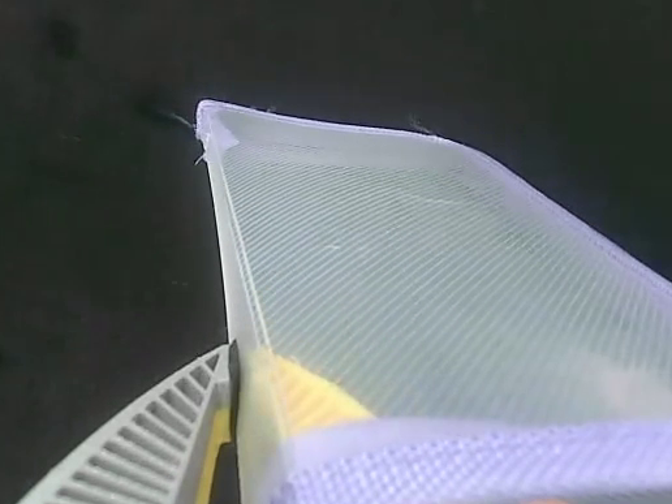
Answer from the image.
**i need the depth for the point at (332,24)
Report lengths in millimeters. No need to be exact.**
275 mm

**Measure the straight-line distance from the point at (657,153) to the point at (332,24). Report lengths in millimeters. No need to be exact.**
172 mm

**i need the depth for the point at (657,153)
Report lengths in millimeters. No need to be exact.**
304 mm

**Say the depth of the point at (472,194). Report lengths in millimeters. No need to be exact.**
270 mm

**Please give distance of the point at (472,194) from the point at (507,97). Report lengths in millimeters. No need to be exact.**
57 mm

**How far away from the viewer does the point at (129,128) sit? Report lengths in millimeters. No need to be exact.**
254 mm

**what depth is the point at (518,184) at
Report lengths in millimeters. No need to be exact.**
284 mm

